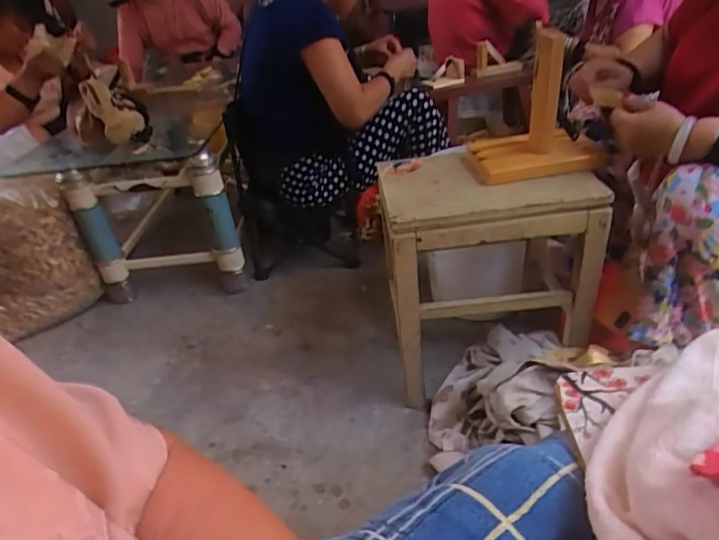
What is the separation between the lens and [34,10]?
65.03 inches

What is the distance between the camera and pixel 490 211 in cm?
86.0

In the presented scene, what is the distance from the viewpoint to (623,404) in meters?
0.436

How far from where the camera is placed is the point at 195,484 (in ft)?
0.974

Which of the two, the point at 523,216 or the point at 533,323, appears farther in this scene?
the point at 533,323

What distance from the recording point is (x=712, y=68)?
3.103ft

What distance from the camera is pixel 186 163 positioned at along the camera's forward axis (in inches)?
51.86

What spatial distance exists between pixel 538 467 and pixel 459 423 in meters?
0.652

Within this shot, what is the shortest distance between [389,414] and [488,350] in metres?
0.264

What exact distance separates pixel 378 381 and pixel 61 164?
0.962m

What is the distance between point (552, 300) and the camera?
3.134 feet

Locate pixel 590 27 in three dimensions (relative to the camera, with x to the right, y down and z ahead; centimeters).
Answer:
(87.4, -92.0, 196.2)

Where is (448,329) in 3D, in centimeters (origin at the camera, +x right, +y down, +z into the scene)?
(21.8, 14.4, 126.7)

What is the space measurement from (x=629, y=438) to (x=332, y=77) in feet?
3.717

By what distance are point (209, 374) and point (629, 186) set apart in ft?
3.715

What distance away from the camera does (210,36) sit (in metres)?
2.345

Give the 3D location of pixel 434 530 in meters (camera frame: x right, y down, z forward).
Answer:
(0.055, 0.191, 0.380)

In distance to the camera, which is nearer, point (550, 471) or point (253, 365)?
point (550, 471)

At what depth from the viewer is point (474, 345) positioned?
4.026 feet

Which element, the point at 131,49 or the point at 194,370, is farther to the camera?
the point at 131,49

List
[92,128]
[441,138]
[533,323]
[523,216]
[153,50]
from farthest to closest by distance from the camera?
[153,50]
[441,138]
[92,128]
[533,323]
[523,216]

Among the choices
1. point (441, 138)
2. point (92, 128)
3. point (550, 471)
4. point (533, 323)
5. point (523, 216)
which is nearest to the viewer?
point (550, 471)

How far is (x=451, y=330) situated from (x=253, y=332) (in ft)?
1.825
